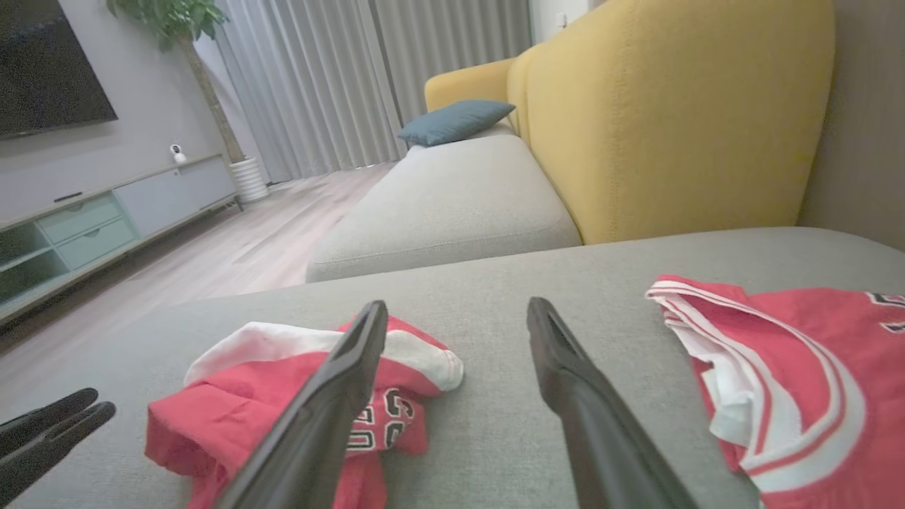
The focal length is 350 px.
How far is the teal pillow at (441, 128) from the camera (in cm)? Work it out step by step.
Physical size ≈ 55.4 cm
Edge pixels: (405, 142), (507, 103)
Size in the image = √((507 - 405)² + (142 - 103)²) = 109 px
Depth = focal length · physical size / size in the image = 350 · 55.4 / 109 = 177.9 cm
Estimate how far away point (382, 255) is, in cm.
66.7
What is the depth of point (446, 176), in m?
0.96
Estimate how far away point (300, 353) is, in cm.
21.0
